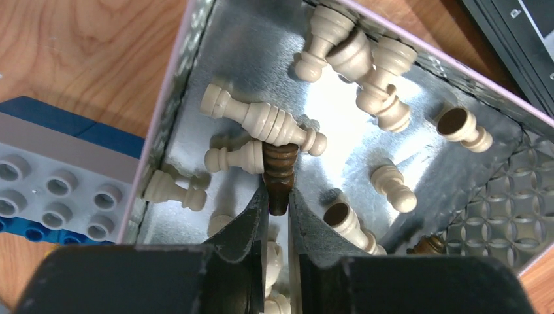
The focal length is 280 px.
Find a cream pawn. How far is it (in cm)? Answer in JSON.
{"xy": [268, 122], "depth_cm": 11.9}
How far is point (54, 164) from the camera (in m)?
0.102
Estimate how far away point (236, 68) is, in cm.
12.6
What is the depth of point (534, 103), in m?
0.123
